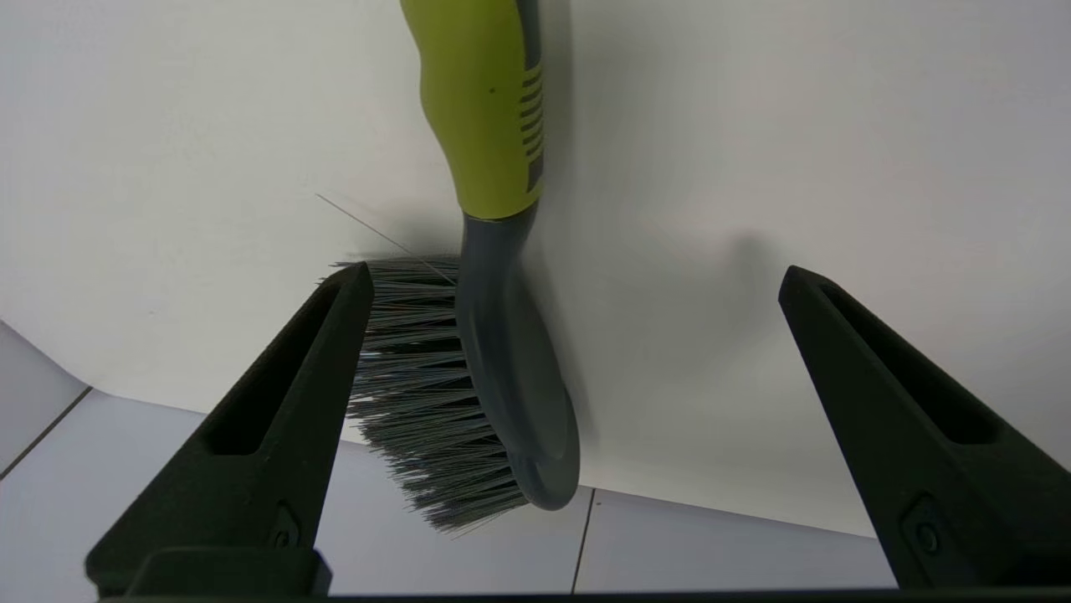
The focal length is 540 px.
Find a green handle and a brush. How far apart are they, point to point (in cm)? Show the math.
Green handle: at (474, 34), depth ≈ 10.7 cm
Brush: at (458, 400), depth ≈ 19.1 cm
Difference across the image ≈ 8.8 cm
Depth difference = 19.1 - 10.7 = 8.4 cm
Straight-line distance = √(difference across the image² + depth difference²) = √(8.8² + 8.4²) = 12.2 cm
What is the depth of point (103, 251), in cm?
26.5
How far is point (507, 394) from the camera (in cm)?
18.3
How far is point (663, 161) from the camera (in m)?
0.14
